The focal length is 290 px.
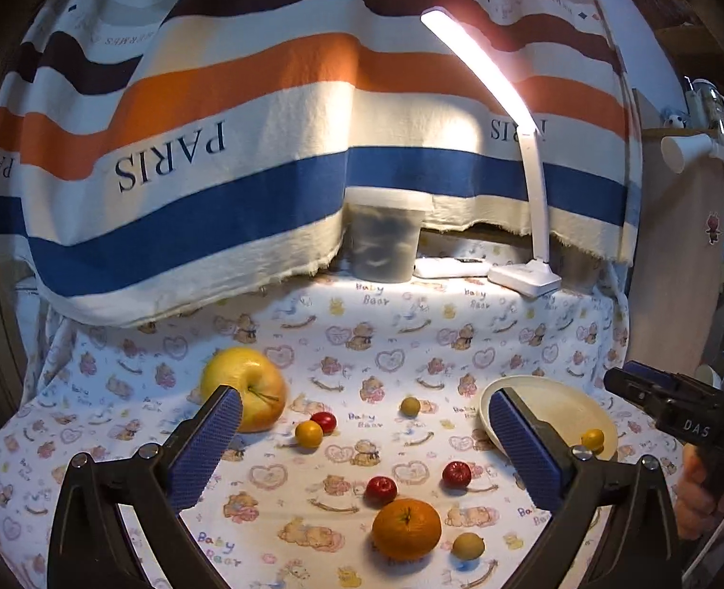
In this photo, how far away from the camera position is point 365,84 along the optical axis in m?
0.303

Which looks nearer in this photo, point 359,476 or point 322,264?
point 359,476

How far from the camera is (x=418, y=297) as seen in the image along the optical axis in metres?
0.331

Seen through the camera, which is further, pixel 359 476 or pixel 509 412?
pixel 359 476

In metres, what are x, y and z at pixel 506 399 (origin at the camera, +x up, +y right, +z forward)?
(-0.036, 0.050, 0.087)

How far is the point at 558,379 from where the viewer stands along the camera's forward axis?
38.3cm

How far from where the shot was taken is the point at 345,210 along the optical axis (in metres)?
0.330

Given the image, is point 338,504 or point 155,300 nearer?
point 338,504

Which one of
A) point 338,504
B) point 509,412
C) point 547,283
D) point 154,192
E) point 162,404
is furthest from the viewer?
point 547,283

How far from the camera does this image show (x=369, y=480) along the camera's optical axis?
210mm

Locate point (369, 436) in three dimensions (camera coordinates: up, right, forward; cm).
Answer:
(-15.1, 0.8, 28.7)

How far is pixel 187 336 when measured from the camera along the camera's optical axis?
0.992 feet

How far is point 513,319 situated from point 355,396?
23.3 centimetres

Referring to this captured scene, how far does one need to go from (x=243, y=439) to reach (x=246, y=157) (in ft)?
0.917

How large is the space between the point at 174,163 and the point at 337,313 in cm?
24.0

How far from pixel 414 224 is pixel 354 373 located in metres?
0.190

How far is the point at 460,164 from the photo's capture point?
0.344 meters

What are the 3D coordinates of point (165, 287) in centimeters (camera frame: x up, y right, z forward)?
(0.8, -19.3, 24.1)

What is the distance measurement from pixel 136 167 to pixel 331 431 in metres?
0.342

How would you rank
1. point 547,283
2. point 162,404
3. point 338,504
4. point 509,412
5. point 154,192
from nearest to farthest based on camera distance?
point 509,412 < point 338,504 < point 154,192 < point 162,404 < point 547,283

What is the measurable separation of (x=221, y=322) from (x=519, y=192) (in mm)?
463

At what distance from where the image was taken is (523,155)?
0.314 meters

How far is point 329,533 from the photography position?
167 mm
